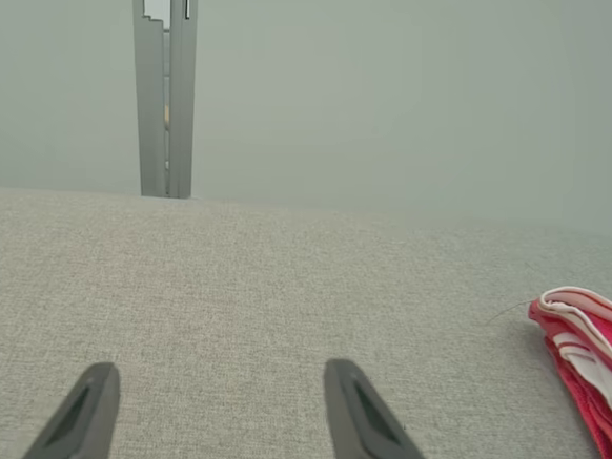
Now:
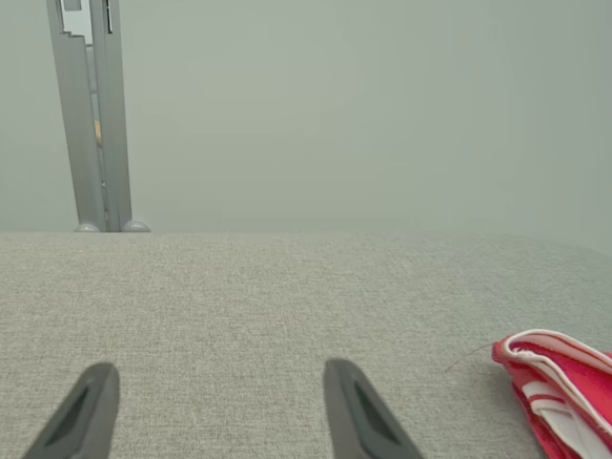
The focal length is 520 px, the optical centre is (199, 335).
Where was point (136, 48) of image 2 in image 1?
[209, 34]
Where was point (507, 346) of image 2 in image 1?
[542, 300]
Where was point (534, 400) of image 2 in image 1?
[563, 347]
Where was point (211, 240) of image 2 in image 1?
[276, 209]
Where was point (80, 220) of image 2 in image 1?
[142, 192]
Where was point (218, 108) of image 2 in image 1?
[281, 95]
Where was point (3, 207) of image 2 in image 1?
[73, 177]
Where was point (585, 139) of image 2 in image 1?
out of view
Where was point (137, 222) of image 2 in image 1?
[194, 199]
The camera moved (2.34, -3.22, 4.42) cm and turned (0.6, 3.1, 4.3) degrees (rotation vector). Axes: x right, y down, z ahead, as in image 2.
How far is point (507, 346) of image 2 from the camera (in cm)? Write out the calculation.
Match in image 1: (542, 300)
Lens distortion: small
With the camera's turn undone = (542, 300) rotated by (-0.6, -3.1, -4.3) degrees = (500, 283)
Parallax in y = 283 - 346 = -63 px
Pixels from centre = 283 - 335 = -52 px
Depth = (focal length · move down - pixels from centre · move ahead) / parallax = (520 · (-3.22) - (-52) · 4.42) / (-63) = (-1674.4 - (-229.84)) / (-63) = -1444.56 / (-63) = 22.9 cm
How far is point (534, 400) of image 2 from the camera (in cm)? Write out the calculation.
Match in image 1: (563, 347)
Lens distortion: small
With the camera's turn undone = (563, 347) rotated by (-0.6, -3.1, -4.3) degrees = (523, 327)
Parallax in y = 327 - 400 = -73 px
Pixels from centre = 327 - 335 = -8 px
Depth = (focal length · move down - pixels from centre · move ahead) / parallax = (520 · (-3.22) - (-8) · 4.42) / (-73) = (-1674.4 - (-35.36)) / (-73) = -1639.04 / (-73) = 22.5 cm
